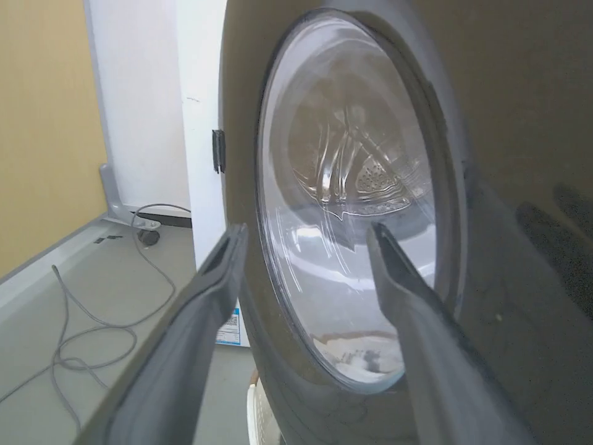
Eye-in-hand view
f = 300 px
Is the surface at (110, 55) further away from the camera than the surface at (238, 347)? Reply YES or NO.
YES.
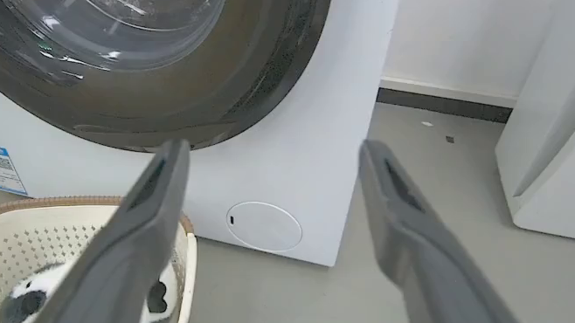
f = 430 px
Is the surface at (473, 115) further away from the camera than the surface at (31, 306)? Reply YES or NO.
YES.
